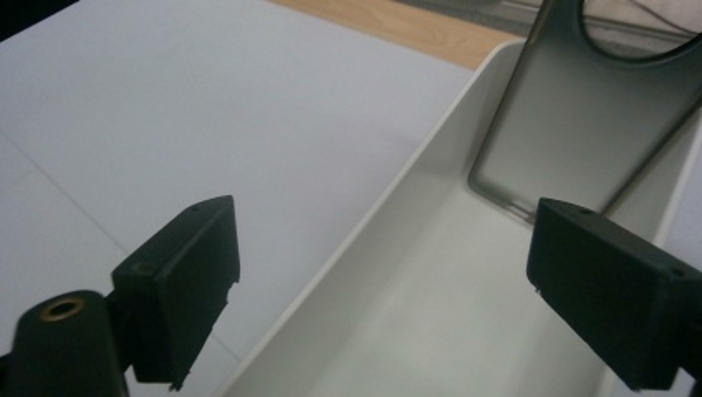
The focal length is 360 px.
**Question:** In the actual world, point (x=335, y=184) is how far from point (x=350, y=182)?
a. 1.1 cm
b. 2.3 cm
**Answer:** a

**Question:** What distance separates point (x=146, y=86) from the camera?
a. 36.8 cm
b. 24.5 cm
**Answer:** a

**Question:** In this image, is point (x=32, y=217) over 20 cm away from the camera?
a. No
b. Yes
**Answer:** b

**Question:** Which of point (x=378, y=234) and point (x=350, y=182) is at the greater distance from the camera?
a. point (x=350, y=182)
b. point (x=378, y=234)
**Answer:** a

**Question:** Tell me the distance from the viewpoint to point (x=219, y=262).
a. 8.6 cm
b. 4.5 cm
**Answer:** a

